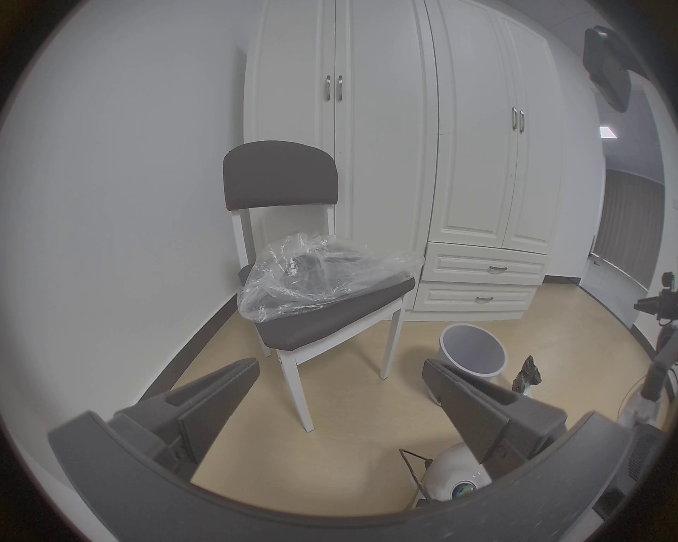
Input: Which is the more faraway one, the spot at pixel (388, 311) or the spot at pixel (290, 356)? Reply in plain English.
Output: Given the spot at pixel (388, 311) and the spot at pixel (290, 356), the farther one from the lens is the spot at pixel (388, 311).
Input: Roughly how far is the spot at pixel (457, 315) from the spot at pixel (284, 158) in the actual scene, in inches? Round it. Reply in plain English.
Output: Measured point to point, the spot at pixel (457, 315) and the spot at pixel (284, 158) are 43 inches apart.
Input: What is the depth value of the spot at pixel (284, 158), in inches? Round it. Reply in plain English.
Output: In camera coordinates, the spot at pixel (284, 158) has a depth of 20 inches.
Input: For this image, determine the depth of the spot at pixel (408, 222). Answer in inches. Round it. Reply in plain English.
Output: The spot at pixel (408, 222) lies at roughly 28 inches from the camera.
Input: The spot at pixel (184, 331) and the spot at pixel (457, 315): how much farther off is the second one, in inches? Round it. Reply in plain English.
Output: In this image, the spot at pixel (457, 315) is behind the spot at pixel (184, 331) by roughly 10 inches.
